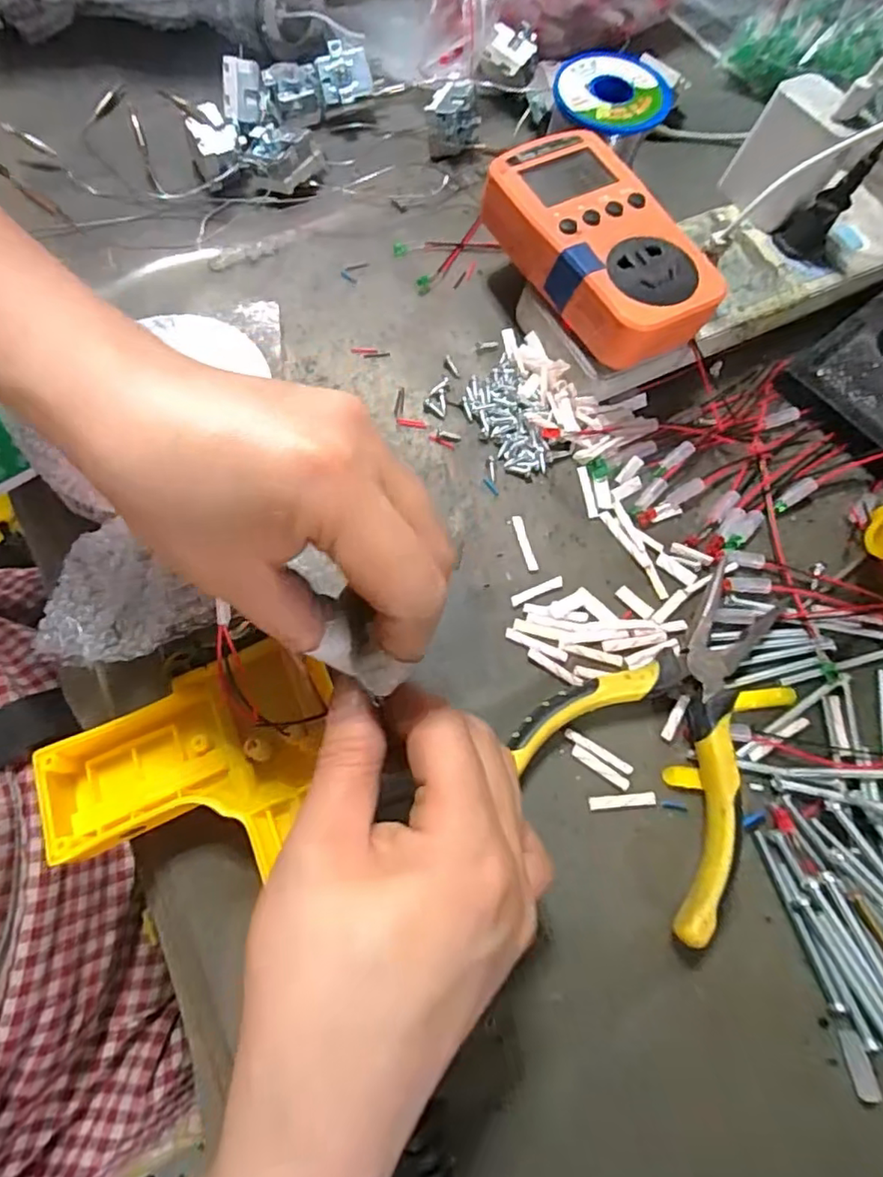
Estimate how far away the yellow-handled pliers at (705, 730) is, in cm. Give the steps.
Edges: (514, 765), (726, 565)
Physical size across the line of sight ≈ 12.5 cm
Size in the image = √((726 − 514)² + (765 − 565)²) = 291 px
Focal length ≈ 590 px
Depth = focal length × physical size / size in the image = 590 × 12.5 / 291 = 25.3 cm
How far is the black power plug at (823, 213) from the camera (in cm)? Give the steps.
Edges: (868, 156), (814, 266)
Physical size across the line of sight ≈ 6.4 cm
Size in the image = √((868 − 814)² + (266 − 156)²) = 123 px
Depth = focal length × physical size / size in the image = 590 × 6.4 / 123 = 30.7 cm
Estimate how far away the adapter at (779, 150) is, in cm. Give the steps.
Edges: (841, 92), (729, 205)
Physical size across the line of sight ≈ 8.5 cm
Size in the image = √((841 − 729)² + (205 − 92)²) = 159 px
Depth = focal length × physical size / size in the image = 590 × 8.5 / 159 = 31.5 cm
